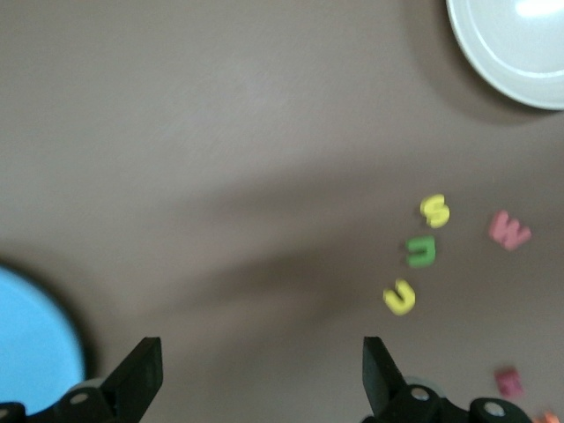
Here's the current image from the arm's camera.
1. What left-right shift would put the TCP in line with the blue plate @ (35, 335) (centimetres)? No need to be exact.
Left: 20 cm.
